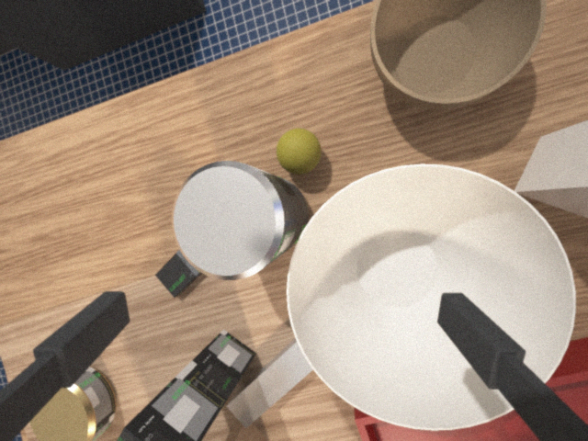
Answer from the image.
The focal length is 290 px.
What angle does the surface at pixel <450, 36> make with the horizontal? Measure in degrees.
0
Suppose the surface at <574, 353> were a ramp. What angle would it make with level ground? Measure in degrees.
90
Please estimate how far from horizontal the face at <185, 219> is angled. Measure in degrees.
0
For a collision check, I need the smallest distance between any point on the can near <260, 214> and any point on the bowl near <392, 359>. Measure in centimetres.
0.7
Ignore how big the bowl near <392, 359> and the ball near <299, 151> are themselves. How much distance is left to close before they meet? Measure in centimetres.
5.5
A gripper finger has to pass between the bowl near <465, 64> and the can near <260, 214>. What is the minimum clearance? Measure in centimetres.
10.5
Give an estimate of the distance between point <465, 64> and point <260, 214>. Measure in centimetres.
21.4
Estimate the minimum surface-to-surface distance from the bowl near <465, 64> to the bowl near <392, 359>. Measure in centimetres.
5.6
